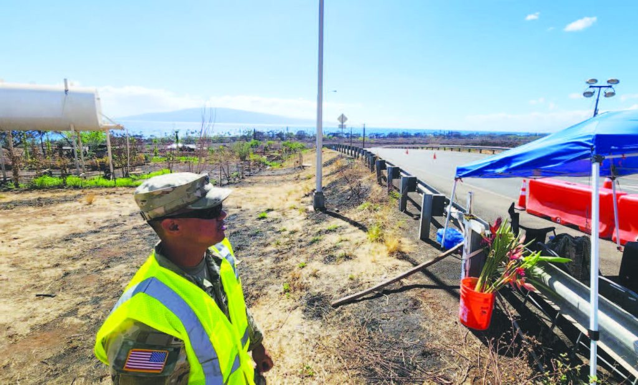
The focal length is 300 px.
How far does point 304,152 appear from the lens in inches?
1576

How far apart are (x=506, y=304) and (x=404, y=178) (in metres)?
4.16

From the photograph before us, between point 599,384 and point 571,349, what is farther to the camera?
point 571,349

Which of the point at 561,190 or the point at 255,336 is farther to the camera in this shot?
the point at 561,190

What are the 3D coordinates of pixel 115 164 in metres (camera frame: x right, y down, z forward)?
(-16.75, -2.33, 24.73)

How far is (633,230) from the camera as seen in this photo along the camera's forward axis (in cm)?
638

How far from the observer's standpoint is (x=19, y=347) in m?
3.96

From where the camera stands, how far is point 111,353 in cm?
130

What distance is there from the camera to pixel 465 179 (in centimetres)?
1535

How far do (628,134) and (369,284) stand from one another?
3.44 m

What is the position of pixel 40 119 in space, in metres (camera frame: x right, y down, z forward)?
(-15.22, -4.00, 16.39)

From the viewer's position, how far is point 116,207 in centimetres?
1173

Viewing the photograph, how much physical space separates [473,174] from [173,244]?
187 inches

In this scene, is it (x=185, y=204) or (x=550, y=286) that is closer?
(x=185, y=204)

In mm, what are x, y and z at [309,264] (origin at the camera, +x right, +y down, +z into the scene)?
(-184, 1368, 5711)

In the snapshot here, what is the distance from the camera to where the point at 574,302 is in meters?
2.92

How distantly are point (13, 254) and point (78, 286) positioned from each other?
312 centimetres

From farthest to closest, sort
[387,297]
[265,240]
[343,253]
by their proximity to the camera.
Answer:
[265,240]
[343,253]
[387,297]

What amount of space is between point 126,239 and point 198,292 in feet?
26.8

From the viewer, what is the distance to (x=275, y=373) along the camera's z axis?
10.3ft

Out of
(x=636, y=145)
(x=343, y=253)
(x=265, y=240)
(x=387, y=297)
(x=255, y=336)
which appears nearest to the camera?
(x=255, y=336)

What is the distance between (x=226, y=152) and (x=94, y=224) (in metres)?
19.6

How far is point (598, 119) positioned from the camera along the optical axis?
374 cm
